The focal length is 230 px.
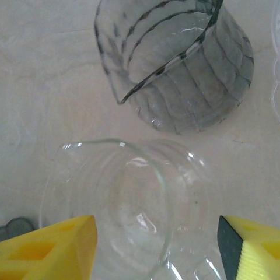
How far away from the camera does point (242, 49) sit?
164mm

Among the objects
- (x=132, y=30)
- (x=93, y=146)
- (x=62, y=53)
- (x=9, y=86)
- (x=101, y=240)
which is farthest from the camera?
(x=9, y=86)

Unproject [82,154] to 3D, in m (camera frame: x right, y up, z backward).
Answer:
(-0.060, -0.016, -0.246)

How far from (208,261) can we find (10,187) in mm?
236

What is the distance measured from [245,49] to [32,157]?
0.248 metres

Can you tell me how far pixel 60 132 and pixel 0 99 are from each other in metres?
0.124

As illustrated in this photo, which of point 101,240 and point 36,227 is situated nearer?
point 101,240

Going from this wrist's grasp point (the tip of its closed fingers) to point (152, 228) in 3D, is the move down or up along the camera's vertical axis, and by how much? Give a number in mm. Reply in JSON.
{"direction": "down", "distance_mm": 42}

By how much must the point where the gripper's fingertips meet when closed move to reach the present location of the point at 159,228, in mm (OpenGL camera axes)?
(10, -42, -105)

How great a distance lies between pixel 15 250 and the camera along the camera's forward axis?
0.221 feet

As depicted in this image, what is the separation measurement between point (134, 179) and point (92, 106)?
3.74 inches

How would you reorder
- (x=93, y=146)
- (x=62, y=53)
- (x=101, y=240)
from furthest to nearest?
(x=62, y=53)
(x=93, y=146)
(x=101, y=240)

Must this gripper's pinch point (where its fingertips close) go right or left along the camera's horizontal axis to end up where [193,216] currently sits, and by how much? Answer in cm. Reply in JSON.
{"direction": "right", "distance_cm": 3.7}

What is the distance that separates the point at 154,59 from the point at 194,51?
11.9 centimetres

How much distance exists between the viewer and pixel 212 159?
0.189 meters

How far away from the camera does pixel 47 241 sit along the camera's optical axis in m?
0.072

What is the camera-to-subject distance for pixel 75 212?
0.236 metres

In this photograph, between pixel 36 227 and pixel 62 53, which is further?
pixel 62 53

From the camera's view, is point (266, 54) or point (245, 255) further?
point (266, 54)

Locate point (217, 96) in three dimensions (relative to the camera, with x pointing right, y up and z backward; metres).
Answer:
(0.056, 0.031, -0.162)

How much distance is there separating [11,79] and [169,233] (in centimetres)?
28.5

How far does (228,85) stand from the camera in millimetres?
162

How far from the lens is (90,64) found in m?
0.265

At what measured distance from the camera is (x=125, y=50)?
185 mm

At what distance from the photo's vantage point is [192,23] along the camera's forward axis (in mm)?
216

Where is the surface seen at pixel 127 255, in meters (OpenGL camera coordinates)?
(-0.011, -0.103, -0.204)

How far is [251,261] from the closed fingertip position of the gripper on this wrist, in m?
0.039
